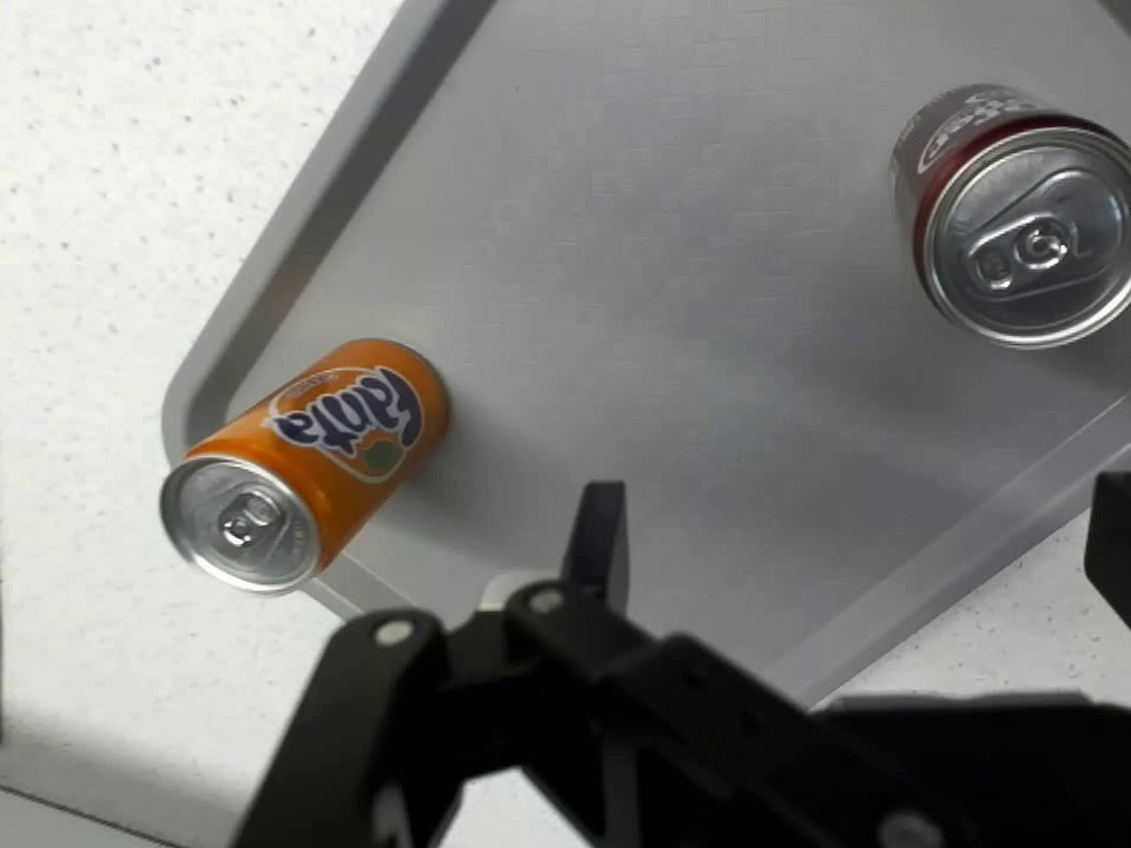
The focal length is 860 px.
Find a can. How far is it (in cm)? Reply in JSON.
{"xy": [278, 487], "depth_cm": 27.0}
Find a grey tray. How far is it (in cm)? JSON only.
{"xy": [592, 219], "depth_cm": 33.6}
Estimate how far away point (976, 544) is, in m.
0.360
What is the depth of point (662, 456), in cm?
37.2
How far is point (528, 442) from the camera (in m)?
0.379
